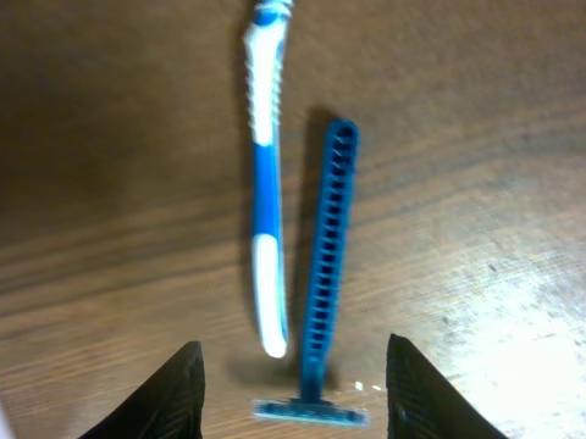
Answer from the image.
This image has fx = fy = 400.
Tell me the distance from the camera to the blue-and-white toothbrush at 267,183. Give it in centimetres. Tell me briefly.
The blue-and-white toothbrush at 267,183 sits about 14.3 cm away.
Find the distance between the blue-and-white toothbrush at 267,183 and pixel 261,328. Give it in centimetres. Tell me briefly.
Somewhere around 5.8 cm.
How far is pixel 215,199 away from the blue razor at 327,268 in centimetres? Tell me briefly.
Somewhere around 5.0 cm.
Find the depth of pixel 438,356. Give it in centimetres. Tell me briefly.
That's 16.4 cm.
